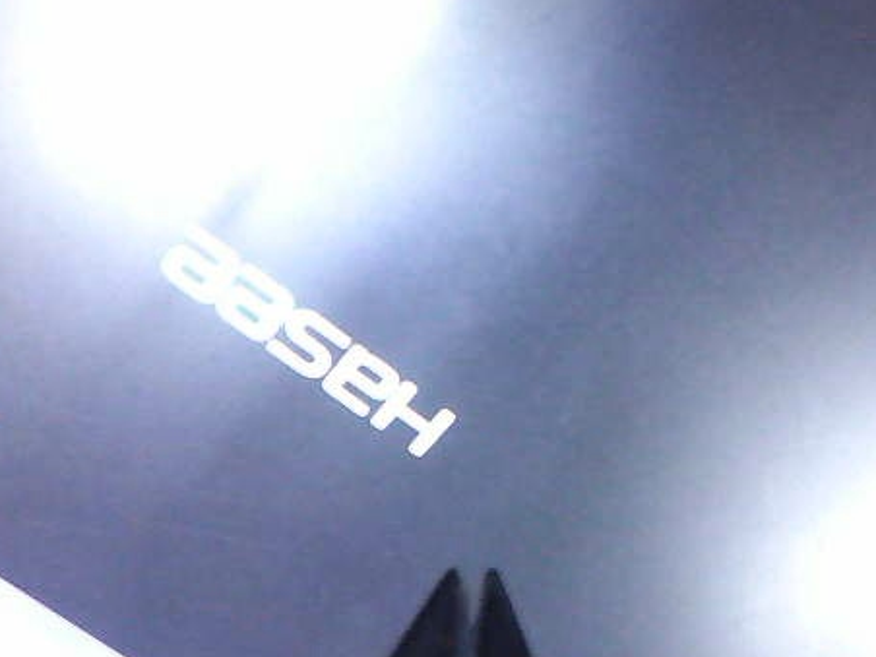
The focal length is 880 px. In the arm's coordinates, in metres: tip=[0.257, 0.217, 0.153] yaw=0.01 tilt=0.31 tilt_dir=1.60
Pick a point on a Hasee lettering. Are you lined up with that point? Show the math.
Hasee lettering: at (309, 344)
Spot straight below the gripper: (500, 417)
Gap right in the image ≈ -0.030 m
Gap up in the image ≈ 0.011 m
Image right, in the arm's axes = (cos(yaw), sin(yaw)) = (cos(0.01), sin(0.01)) = (1.000, 0.010)
Image up, in the arm's axes = (-sin(yaw), cos(yaw)) = (-0.010, 1.000)
Move = gap right * image right + gap up * image up = -0.030 * (1.000, 0.010) + 0.011 * (-0.010, 1.000) = (-0.030, 0.011) m
New position = tip + move = (0.257, 0.217) + (-0.030, 0.011) = (0.227, 0.228) m
Length of the move = sqrt((-0.030)^2 + 0.011^2) = 0.032 m
Lined up (within 0.02 m)? 0.032 >= 0.02, so no
